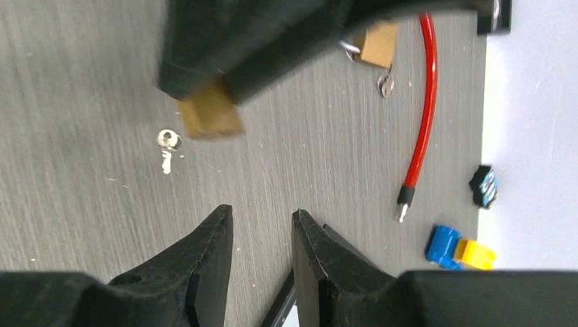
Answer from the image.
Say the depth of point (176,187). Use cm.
~28.5 cm
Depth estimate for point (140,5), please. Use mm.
~254 mm
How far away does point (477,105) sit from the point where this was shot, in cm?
~59.8 cm
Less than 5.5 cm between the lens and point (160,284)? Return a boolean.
false
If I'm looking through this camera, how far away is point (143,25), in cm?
~25.7 cm
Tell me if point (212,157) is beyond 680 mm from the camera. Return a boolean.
false
